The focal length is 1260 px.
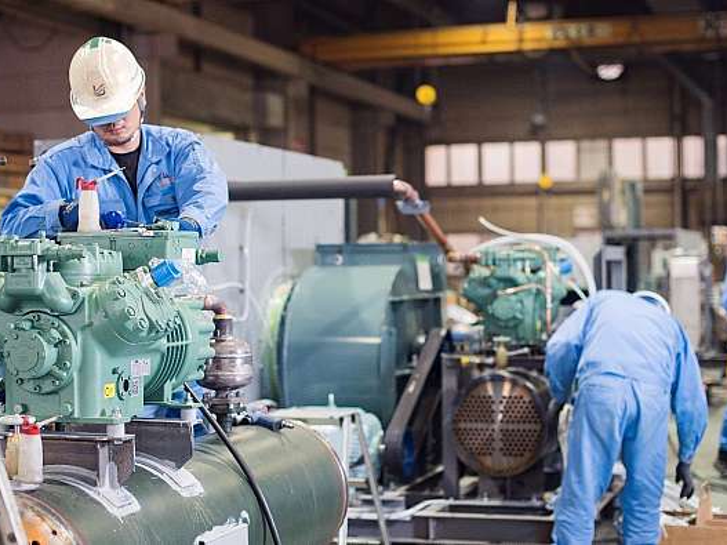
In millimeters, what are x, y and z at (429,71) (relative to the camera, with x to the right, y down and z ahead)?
(952, -2898, 18225)

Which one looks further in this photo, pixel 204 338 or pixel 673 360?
pixel 673 360

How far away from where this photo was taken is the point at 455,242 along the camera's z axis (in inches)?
725

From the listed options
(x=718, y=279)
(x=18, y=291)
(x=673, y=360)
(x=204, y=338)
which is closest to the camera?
(x=18, y=291)

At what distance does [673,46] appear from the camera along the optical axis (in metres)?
13.6

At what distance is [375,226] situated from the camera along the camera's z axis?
51.8 ft

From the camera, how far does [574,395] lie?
182 inches

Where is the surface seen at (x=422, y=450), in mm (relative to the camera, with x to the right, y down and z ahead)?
(293, 881, 6274)

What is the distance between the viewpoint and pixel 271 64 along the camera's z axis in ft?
42.4

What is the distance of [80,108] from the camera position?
125 inches

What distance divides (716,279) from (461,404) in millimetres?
10049

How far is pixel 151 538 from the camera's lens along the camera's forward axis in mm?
2663

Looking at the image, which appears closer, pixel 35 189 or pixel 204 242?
pixel 35 189

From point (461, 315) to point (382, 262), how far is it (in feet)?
2.41

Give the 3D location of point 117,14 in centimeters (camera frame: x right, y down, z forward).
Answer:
(-183, -192, 937)

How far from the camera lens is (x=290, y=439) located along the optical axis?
3550 millimetres

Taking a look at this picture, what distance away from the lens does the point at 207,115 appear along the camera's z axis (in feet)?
40.1

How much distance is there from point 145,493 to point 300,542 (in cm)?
72

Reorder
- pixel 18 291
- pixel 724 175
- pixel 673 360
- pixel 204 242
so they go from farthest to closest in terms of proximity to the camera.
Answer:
pixel 724 175, pixel 204 242, pixel 673 360, pixel 18 291

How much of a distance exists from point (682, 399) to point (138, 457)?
2.25m

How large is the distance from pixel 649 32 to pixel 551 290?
777cm

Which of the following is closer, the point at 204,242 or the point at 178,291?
the point at 178,291

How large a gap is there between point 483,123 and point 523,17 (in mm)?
3928
